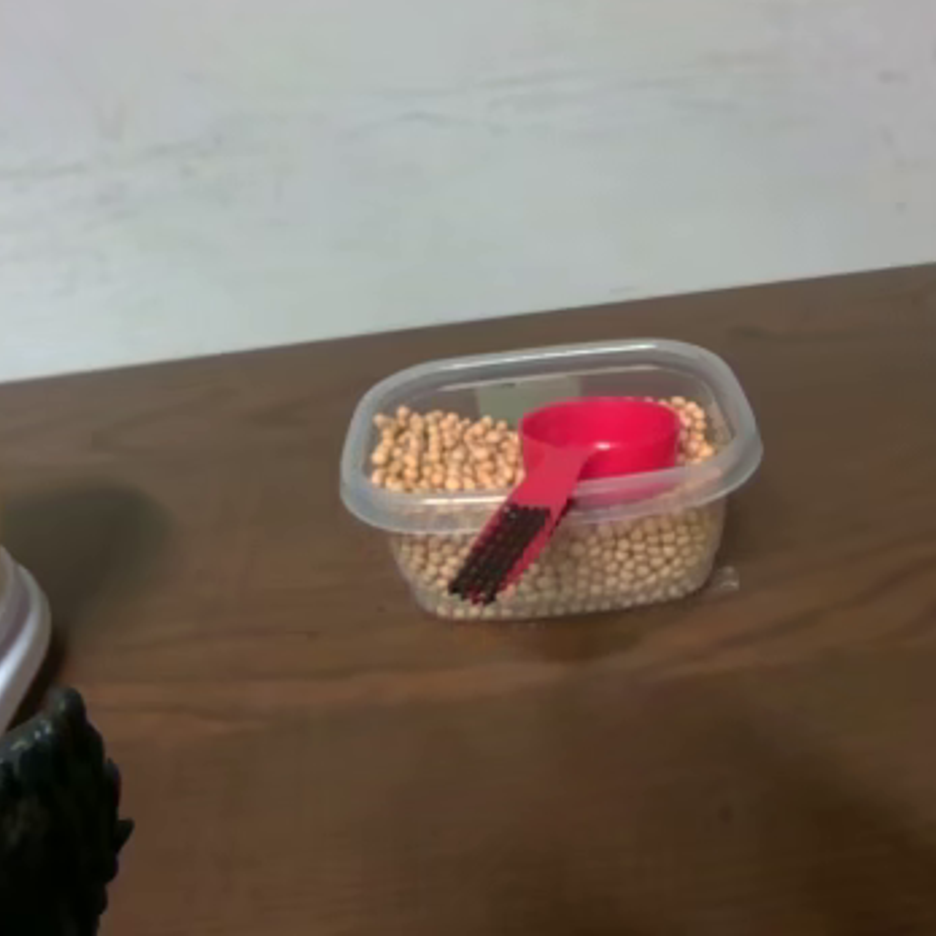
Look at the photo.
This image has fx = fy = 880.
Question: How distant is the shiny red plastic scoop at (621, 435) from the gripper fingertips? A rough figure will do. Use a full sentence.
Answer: The distance from the fingertips to the shiny red plastic scoop at (621, 435) is 28 centimetres.

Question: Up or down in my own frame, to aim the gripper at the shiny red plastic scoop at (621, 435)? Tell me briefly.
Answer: Move down.

